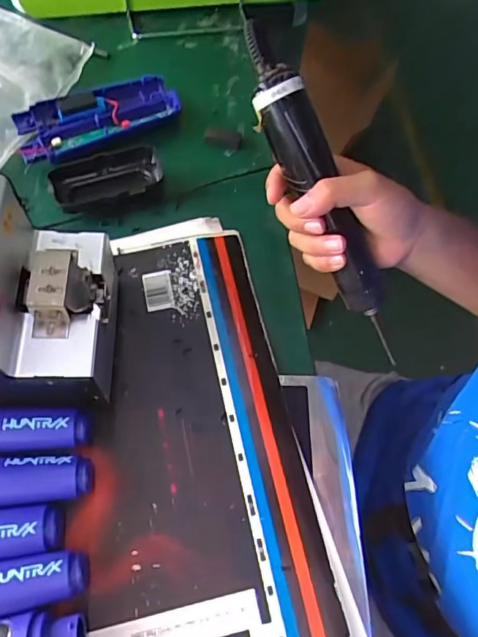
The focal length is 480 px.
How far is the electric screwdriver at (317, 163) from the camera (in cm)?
37.3
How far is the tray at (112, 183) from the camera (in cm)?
49.3
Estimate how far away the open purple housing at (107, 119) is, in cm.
51.2
